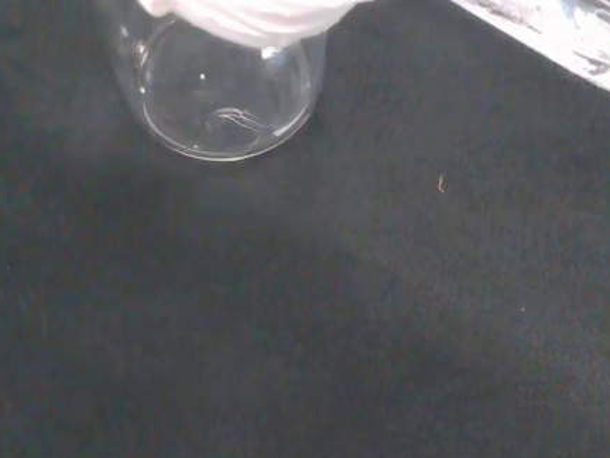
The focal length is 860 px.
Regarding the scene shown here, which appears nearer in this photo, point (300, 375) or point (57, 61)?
point (300, 375)

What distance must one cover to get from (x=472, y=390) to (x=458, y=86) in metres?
0.100

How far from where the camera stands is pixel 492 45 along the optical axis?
28.6cm

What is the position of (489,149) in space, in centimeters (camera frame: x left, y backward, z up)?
(-5.9, -27.1, 2.5)

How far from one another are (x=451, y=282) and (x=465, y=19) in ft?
0.313

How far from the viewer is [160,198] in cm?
26.2

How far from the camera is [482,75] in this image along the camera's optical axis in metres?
0.282

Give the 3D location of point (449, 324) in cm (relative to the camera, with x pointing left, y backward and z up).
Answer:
(-4.2, -24.9, -2.8)

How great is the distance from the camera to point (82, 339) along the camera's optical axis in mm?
246

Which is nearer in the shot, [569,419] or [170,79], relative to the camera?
[569,419]

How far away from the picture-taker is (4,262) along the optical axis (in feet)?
0.833

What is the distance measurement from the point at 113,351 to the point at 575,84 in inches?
6.62

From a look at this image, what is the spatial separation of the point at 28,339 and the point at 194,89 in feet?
0.297

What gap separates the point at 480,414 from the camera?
0.787 ft

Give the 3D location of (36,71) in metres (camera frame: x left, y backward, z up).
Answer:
(0.085, -0.278, 0.050)

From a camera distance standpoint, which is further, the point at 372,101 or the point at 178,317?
the point at 372,101

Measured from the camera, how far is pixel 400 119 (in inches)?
10.82

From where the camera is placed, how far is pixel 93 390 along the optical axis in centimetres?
24.0

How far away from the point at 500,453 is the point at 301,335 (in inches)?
2.49

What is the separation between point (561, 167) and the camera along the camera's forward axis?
0.884 ft

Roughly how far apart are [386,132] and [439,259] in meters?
0.046
